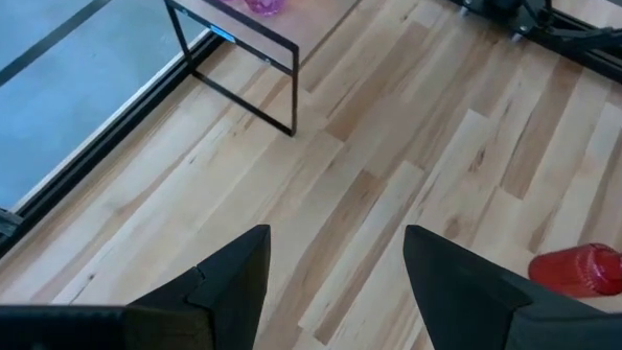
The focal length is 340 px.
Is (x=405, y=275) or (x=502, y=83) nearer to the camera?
(x=405, y=275)

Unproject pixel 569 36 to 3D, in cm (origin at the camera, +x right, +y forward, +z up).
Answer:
(44.9, 58.5, 24.2)

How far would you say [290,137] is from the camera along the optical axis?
521 millimetres

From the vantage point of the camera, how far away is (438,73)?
580 mm

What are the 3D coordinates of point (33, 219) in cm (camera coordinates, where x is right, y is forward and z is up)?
(-37.0, 44.7, -6.0)

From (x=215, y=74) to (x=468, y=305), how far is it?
55.8cm

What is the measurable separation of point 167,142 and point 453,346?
1.655 feet

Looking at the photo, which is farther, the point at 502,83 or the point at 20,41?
the point at 20,41

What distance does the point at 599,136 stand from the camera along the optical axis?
1.780 feet

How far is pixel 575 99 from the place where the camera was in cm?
56.9

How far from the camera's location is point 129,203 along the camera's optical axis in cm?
46.9

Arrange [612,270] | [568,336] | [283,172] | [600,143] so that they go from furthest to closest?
[600,143]
[283,172]
[612,270]
[568,336]

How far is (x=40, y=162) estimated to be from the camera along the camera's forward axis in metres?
1.397

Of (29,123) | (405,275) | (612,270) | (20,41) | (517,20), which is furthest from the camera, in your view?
(20,41)

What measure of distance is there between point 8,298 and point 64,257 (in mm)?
74

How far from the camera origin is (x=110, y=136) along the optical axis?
1.616ft

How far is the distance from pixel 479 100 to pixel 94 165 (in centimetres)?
60.7

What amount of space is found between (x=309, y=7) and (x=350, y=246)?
31.3 cm

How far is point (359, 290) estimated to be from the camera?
43.7 cm

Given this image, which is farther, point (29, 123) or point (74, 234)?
point (29, 123)

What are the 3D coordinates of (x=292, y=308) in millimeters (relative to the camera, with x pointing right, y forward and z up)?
(-24, 426, -170)

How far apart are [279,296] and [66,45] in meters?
1.832

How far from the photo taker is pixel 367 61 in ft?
1.916
